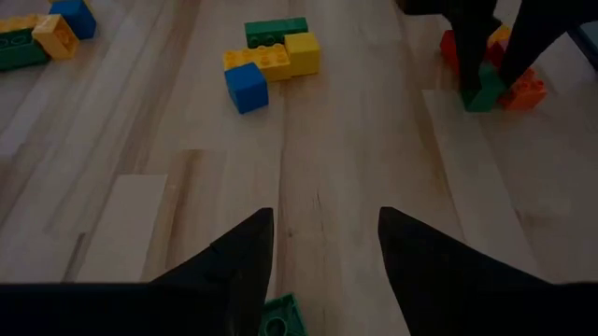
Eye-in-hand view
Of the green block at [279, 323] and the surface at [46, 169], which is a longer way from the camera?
The surface at [46, 169]
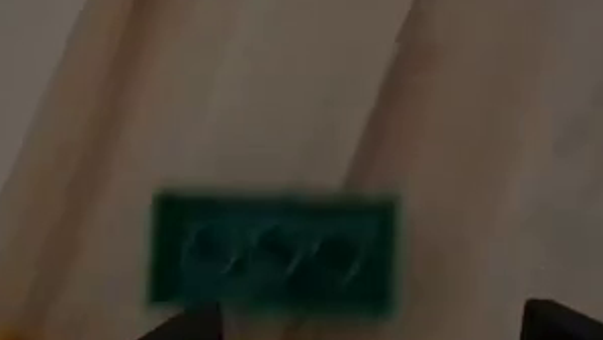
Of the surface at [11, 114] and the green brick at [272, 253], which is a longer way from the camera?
The surface at [11, 114]
